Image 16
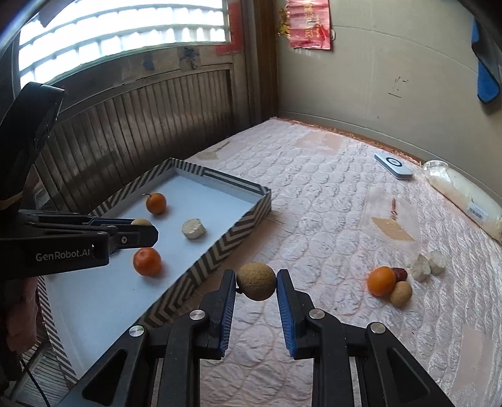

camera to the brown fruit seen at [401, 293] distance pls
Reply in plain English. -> In camera coordinates, the brown fruit seen at [401, 293] has a depth of 14.8cm.
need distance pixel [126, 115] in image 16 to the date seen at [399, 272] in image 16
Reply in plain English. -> The distance separating pixel [126, 115] in image 16 and the date seen at [399, 272] in image 16 is roughly 58.1cm.
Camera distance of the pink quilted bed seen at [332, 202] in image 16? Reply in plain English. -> The distance from the camera to the pink quilted bed seen at [332, 202] in image 16 is 29.4cm.
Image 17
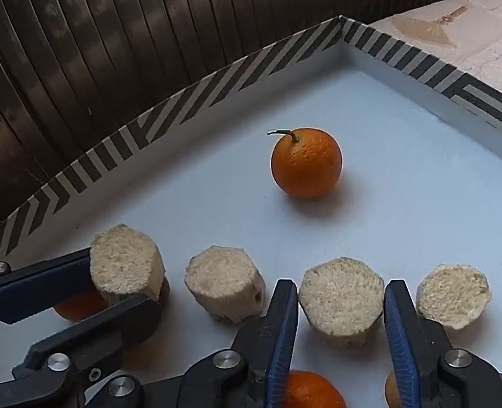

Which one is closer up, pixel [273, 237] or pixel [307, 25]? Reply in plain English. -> Out of pixel [273, 237] and pixel [307, 25], closest to the camera is pixel [273, 237].
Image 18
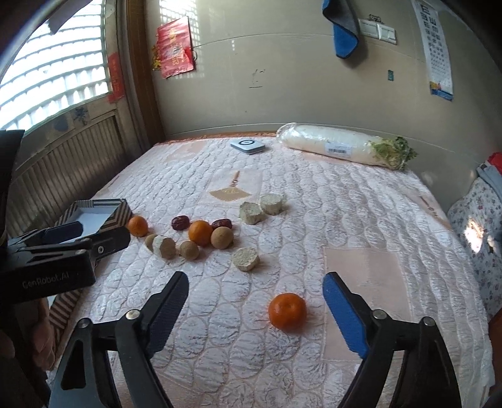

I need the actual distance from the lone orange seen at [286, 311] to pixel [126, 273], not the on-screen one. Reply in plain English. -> From the lone orange seen at [286, 311] to pixel [126, 273] it is 21.0cm.
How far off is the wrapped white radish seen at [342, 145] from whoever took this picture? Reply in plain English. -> The camera sees the wrapped white radish seen at [342, 145] at a depth of 36.5cm.
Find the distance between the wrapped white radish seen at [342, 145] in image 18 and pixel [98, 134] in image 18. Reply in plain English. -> In the real scene, the wrapped white radish seen at [342, 145] in image 18 and pixel [98, 134] in image 18 are separated by 78.0cm, point to point.
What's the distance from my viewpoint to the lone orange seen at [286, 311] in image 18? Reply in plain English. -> From the lens, the lone orange seen at [286, 311] in image 18 is about 14.6cm away.
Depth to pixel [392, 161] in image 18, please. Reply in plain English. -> Pixel [392, 161] in image 18 has a depth from the camera of 33.1cm.
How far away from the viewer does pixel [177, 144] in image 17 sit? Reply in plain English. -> The range from the camera to pixel [177, 144] in image 17 is 20.6cm.
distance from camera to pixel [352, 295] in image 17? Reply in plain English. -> Pixel [352, 295] in image 17 has a depth from the camera of 11.5cm.
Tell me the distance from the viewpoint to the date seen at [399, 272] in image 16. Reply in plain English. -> In camera coordinates, the date seen at [399, 272] in image 16 has a depth of 17.1cm.
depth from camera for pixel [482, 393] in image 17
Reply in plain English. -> The estimated depth of pixel [482, 393] in image 17 from the camera is 5.6cm.
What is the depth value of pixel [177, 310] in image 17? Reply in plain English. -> The camera is separated from pixel [177, 310] in image 17 by 15.1cm.
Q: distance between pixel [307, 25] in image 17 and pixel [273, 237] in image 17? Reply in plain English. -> distance from pixel [307, 25] in image 17 to pixel [273, 237] in image 17 is roughly 31.9cm
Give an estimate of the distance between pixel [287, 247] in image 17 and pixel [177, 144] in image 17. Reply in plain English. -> The 3D distance between pixel [287, 247] in image 17 and pixel [177, 144] in image 17 comes to 9.5cm.
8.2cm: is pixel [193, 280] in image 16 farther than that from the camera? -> Yes.
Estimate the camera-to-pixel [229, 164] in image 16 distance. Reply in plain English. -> Pixel [229, 164] in image 16 sits 40.1cm from the camera.
